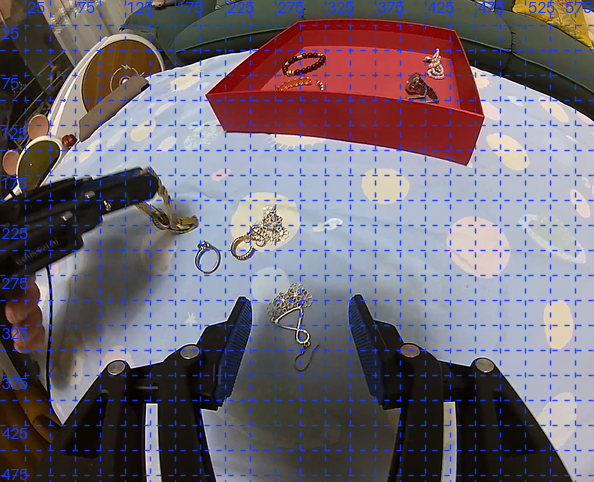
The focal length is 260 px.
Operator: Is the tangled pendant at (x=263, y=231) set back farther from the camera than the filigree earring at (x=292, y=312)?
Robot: yes
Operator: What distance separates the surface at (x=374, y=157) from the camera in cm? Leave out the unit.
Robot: 19.3
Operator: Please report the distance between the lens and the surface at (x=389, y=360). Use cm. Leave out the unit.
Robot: 7.5
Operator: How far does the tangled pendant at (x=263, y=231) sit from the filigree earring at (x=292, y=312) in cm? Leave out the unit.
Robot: 6.2
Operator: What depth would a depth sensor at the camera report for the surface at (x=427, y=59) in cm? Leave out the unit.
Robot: 25.5
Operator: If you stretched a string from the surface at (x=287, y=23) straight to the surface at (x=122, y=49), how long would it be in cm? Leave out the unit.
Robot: 76.1
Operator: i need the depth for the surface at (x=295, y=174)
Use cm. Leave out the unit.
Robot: 20.1
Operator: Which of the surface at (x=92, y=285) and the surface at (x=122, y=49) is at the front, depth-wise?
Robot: surface at (x=92, y=285)
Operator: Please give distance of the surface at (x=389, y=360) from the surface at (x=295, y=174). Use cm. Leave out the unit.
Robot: 15.9
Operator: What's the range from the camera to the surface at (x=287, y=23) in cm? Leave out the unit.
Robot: 68.7
